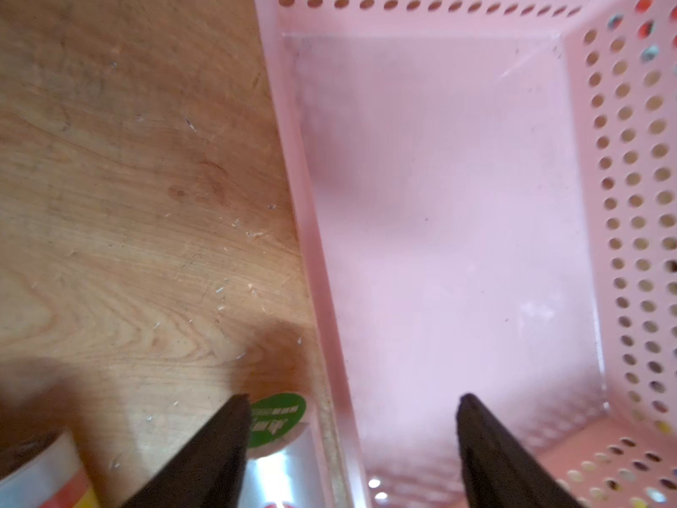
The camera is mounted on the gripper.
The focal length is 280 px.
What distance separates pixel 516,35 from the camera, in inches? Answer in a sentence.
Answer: The range from the camera to pixel 516,35 is 8.2 in.
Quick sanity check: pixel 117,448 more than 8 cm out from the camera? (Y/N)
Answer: Y
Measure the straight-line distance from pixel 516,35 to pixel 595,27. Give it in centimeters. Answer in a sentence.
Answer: The real-world distance between pixel 516,35 and pixel 595,27 is approximately 5.4 cm.
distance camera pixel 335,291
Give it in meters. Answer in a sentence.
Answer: The distance between the lens and pixel 335,291 is 0.178 m.
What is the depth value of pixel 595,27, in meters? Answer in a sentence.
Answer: The camera sees pixel 595,27 at a depth of 0.198 m.
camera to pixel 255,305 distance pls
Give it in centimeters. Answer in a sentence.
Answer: Relative to the camera, pixel 255,305 sits at a depth of 16.7 cm.
